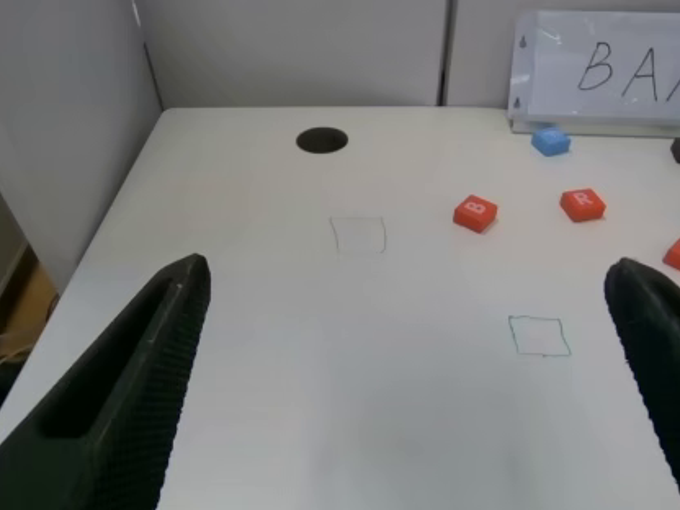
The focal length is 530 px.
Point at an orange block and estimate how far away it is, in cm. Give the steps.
Pixel: (581, 201)
Edge pixels: (563, 207), (603, 202)
Size in pixels = √((603 − 563)² + (207 − 202)²) = 40 px
Actual size ≈ 3.6 cm
Distance from the camera = focal length × actual size ÷ size in pixels = 530 × 3.6 ÷ 40 = 47.7 cm
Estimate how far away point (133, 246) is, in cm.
47.4
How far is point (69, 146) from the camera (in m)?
0.454
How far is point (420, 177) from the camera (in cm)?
55.0
